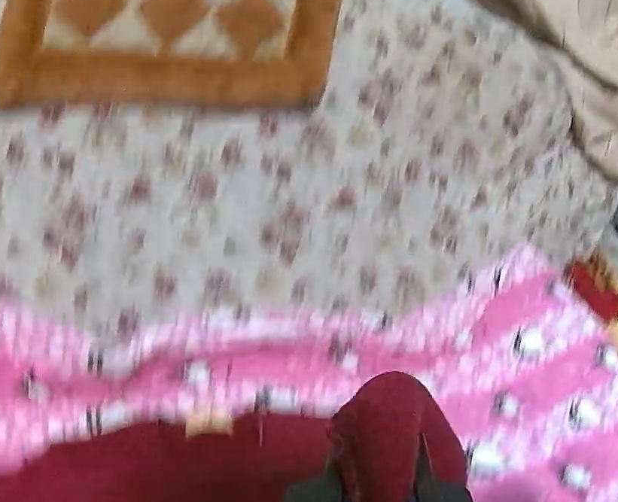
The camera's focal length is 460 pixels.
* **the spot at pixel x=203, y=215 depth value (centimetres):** 53
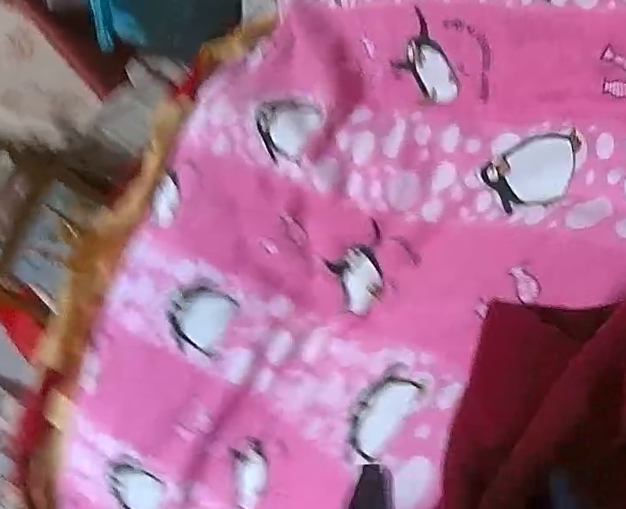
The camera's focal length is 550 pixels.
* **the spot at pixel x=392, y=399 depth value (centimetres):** 24
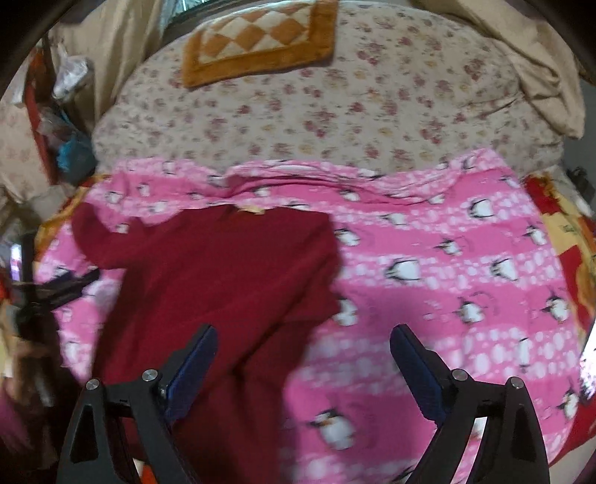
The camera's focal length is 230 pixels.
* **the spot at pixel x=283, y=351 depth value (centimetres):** 23
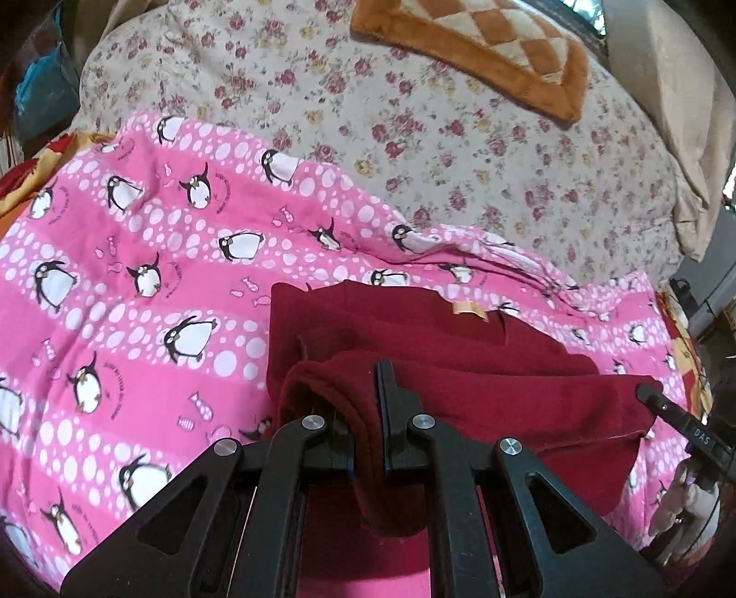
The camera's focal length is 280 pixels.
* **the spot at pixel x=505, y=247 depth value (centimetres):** 36
